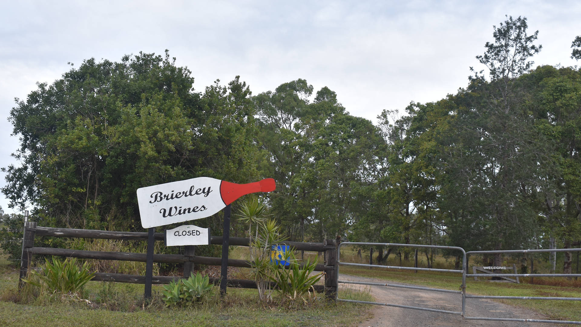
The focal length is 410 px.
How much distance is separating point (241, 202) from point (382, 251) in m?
21.9

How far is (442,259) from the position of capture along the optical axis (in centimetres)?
3662

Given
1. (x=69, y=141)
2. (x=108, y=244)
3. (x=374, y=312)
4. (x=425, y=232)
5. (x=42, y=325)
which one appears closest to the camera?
(x=42, y=325)

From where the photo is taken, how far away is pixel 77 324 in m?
5.58

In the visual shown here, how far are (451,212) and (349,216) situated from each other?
7764 mm

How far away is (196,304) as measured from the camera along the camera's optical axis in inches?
268

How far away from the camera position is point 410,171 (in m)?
26.2

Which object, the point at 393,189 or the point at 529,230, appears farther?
the point at 393,189

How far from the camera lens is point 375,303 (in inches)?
275

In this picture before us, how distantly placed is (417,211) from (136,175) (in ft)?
66.2

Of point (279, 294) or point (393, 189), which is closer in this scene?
point (279, 294)

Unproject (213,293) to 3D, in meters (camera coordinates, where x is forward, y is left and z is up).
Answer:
(7.00, 1.32, -2.24)

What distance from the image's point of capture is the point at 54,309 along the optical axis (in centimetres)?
632

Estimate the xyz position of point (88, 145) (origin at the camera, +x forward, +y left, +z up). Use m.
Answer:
(12.69, 6.29, 0.55)

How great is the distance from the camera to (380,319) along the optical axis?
667 centimetres

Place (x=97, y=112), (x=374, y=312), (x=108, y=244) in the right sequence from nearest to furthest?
1. (x=374, y=312)
2. (x=108, y=244)
3. (x=97, y=112)

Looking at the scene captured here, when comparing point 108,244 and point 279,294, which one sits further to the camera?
point 108,244

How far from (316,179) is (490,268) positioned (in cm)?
1628

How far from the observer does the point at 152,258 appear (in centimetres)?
741

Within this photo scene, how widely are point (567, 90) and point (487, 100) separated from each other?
3.82 metres

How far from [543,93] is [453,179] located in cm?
665

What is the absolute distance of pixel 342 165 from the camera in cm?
3027

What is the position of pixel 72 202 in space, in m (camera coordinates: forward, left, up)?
(13.76, 7.37, -1.30)
